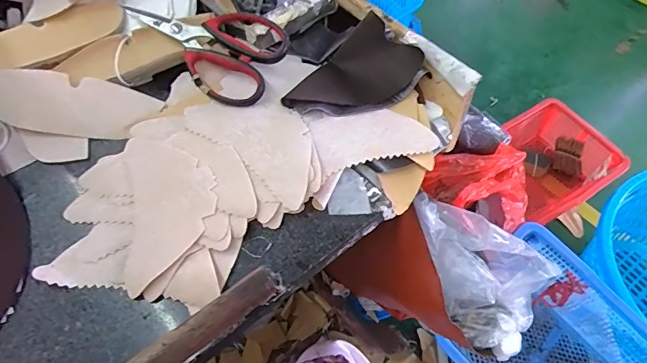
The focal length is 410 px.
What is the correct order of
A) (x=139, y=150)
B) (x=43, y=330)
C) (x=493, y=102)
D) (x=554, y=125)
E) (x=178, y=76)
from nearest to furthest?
(x=43, y=330) → (x=139, y=150) → (x=178, y=76) → (x=554, y=125) → (x=493, y=102)

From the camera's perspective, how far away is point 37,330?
0.331 m

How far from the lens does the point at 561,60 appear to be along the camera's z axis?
4.443ft

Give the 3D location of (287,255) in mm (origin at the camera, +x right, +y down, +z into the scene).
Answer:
(-29, 62, 353)

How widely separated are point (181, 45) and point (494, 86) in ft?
3.880

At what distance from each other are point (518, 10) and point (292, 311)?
1.356 metres

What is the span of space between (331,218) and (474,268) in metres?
0.190

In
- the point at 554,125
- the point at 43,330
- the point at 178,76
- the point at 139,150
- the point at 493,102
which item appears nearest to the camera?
the point at 43,330

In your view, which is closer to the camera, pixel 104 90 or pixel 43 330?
pixel 43 330

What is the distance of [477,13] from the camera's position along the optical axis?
1.522 meters

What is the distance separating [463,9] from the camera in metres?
1.538

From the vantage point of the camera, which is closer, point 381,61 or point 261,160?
point 261,160

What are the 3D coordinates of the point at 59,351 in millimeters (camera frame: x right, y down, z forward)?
(-194, 125, 323)

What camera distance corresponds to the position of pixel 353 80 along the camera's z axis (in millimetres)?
434

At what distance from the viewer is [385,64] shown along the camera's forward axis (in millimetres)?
431

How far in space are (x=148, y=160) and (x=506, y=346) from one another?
0.432m

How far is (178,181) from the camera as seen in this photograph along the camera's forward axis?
38.1 cm

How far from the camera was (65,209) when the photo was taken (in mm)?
381

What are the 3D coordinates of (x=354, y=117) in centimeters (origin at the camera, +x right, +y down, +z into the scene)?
(3.2, -6.4, 41.3)

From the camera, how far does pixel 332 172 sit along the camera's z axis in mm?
382

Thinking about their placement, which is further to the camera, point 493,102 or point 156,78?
point 493,102

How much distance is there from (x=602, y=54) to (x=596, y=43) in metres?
0.048

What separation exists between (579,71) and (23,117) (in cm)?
151.3
